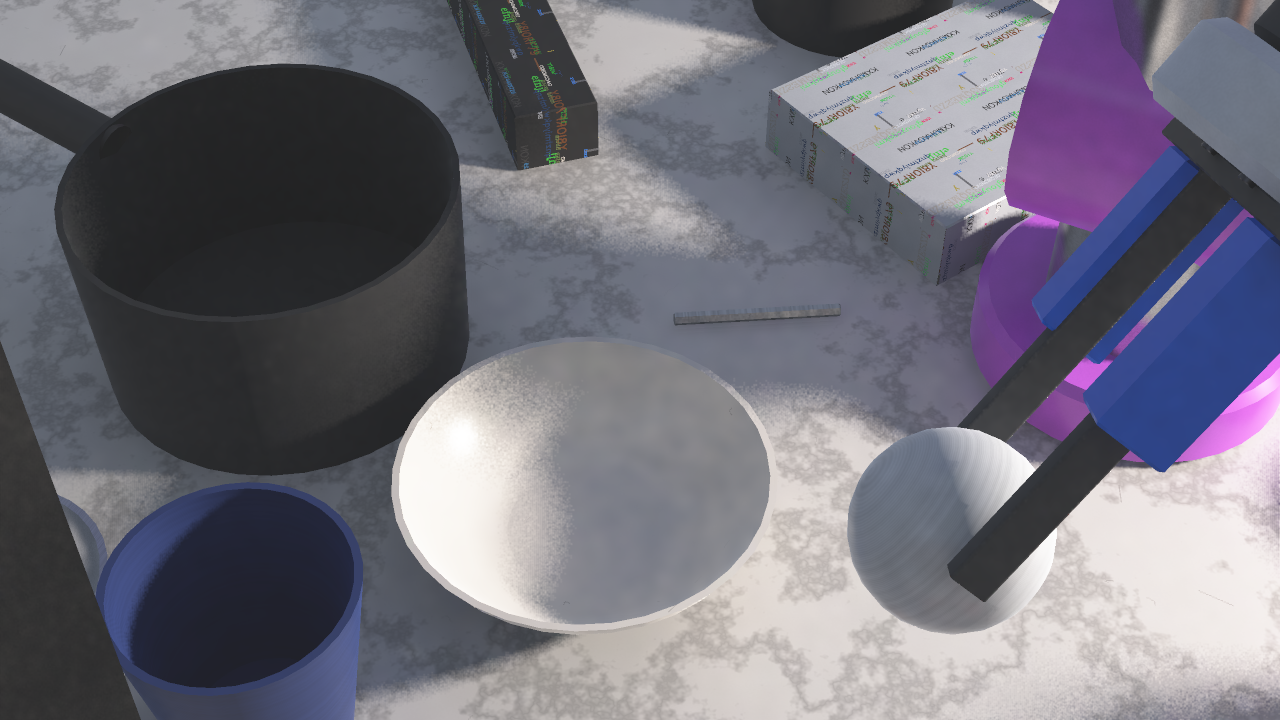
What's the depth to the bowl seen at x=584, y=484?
Estimated at 73.5 centimetres.
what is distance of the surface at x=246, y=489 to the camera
Close to 62.2 centimetres.
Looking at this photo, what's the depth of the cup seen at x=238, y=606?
Close to 65.4 centimetres.
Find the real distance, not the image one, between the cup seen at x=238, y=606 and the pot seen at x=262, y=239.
About 24.6 centimetres.
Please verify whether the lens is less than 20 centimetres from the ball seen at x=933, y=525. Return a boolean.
false
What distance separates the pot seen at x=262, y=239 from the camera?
I'd say 84.5 centimetres.
